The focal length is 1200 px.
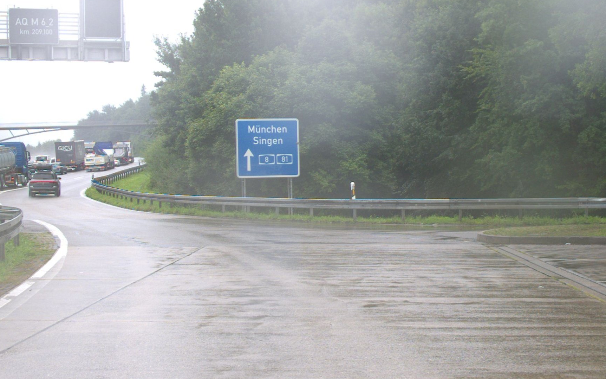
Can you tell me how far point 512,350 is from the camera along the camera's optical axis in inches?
402

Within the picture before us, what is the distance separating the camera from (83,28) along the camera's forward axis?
43.6 metres

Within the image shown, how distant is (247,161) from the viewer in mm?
46491

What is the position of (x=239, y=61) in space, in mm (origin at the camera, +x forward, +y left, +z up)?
(59801, 3185, 6302)

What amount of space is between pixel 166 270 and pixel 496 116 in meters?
41.1

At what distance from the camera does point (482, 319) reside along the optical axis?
12.2m

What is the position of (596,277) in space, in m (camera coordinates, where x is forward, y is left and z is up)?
(17.56, -4.26, -1.27)

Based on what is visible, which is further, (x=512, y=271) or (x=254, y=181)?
(x=254, y=181)

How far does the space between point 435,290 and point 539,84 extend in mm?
34494

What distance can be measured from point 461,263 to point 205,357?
10.8 meters

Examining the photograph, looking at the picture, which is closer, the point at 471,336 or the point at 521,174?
the point at 471,336

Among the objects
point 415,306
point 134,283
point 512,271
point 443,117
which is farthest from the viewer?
point 443,117

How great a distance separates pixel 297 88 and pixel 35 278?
3512 centimetres

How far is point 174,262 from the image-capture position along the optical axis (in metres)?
19.7

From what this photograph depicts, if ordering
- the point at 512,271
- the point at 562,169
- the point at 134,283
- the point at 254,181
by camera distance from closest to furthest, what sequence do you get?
the point at 134,283
the point at 512,271
the point at 562,169
the point at 254,181

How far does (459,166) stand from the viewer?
58364mm

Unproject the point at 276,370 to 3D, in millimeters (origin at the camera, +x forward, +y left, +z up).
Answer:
(9178, 204, -1369)

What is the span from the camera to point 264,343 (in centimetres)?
1049

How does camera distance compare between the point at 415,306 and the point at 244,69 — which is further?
the point at 244,69

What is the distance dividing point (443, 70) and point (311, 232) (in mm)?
16668

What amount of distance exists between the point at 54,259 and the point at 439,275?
22.5 ft

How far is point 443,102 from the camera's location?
66.4 meters

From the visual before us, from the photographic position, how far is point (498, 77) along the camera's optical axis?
5655 cm
